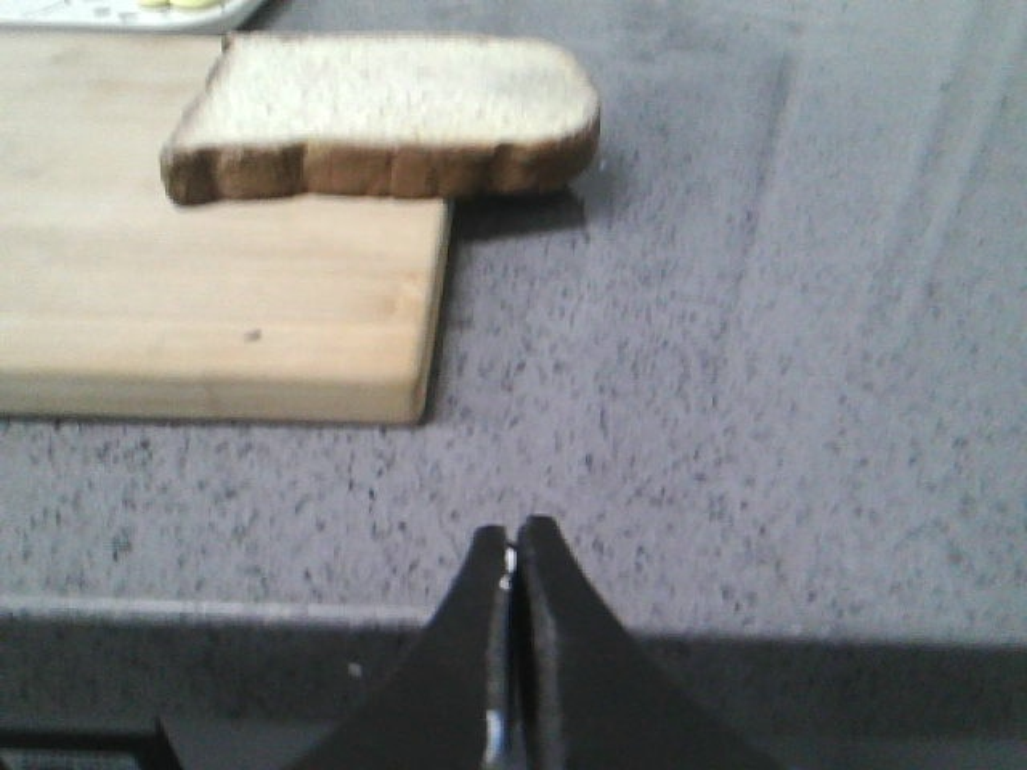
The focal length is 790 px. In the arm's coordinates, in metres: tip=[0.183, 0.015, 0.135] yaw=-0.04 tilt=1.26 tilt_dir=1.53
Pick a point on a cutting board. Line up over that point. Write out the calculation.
Cutting board: at (291, 308)
Where the gripper would land: (530, 708)
Error right in the image ≈ -0.060 m
Error up in the image ≈ 0.098 m
Image right, in the arm's axes = (cos(yaw), sin(yaw)) = (cos(-0.04), sin(-0.04)) = (0.999, -0.040)
Image up, in the arm's axes = (-sin(yaw), cos(yaw)) = (0.040, 0.999)
Move = error right × image right + error up × image up = -0.060 × (0.999, -0.040) + 0.098 × (0.040, 0.999) = (-0.056, 0.100) m
Target = tip + move = (0.183, 0.015) + (-0.056, 0.100) = (0.127, 0.115) m
Distance to move = √((-0.056)² + 0.100²) = 0.115 m
Lined up to begin with (within 0.02 m)? 0.115 ≥ 0.02, so no
